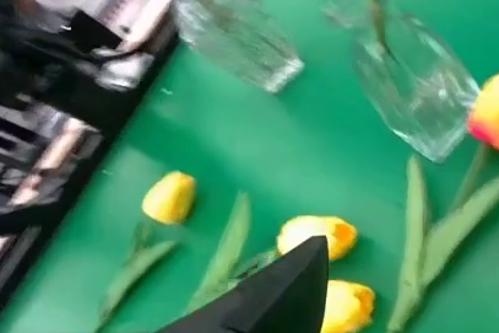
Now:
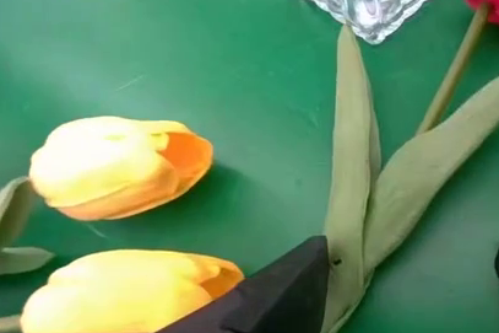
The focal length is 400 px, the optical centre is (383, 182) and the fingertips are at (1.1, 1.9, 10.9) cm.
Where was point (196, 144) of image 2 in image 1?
[348, 229]
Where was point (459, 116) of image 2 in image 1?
[467, 206]
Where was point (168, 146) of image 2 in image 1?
[335, 231]
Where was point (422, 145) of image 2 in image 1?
[449, 221]
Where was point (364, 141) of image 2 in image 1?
[420, 221]
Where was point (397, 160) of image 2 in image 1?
[435, 229]
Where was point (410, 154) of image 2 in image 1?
[442, 226]
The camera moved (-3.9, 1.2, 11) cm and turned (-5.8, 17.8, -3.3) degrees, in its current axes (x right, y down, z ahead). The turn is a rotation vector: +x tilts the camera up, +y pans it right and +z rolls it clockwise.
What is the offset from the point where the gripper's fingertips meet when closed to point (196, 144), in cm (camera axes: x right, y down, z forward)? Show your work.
In image 1: (348, 229)
Lens distortion: small
With the camera's turn undone = (348, 229) rotated by (5.8, -17.8, 3.3) degrees = (214, 184)
Shift in y = 184 - 144 = 40 px
Pixels from centre = 184 - 182 = 2 px
Depth = (focal length · move down - pixels from centre · move ahead) / shift = (400 · 1.2 - 2 · 11) / 40 = (480 - 22) / 40 = 458 / 40 = 11.4 cm
Right of the camera = (x - centre x) · depth / focal length = (196 - 383) · 11.4 / 400 = -5.3 cm
Down from the camera = (y - centre y) · depth / focal length = (144 - 182) · 11.4 / 400 = -1.1 cm
Offset = (right, down, depth) - fingertips = (-5.3, -1.1, 11.4) - (1.1, 1.9, 10.9) = (-6.4, -3.0, 0.5) cm
Would closing now pinch that exact spot? no
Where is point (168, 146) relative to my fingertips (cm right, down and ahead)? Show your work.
In image 1: (335, 231)
Lens distortion: small
With the camera's turn undone = (335, 231) rotated by (5.8, -17.8, 3.3) degrees = (198, 186)
Shift in y = 186 - 146 = 40 px
Pixels from centre = 186 - 182 = 4 px
Depth = (focal length · move down - pixels from centre · move ahead) / shift = (400 · 1.2 - 4 · 11) / 40 = (480 - 44) / 40 = 436 / 40 = 10.9 cm
Right of the camera = (x - centre x) · depth / focal length = (168 - 383) · 10.9 / 400 = -5.9 cm
Down from the camera = (y - centre y) · depth / focal length = (146 - 182) · 10.9 / 400 = -1.0 cm
Offset = (right, down, depth) - fingertips = (-5.9, -1.0, 10.9) - (1.1, 1.9, 10.9) = (-7.0, -2.9, 0.0) cm
Would closing now pinch that exact spot? no
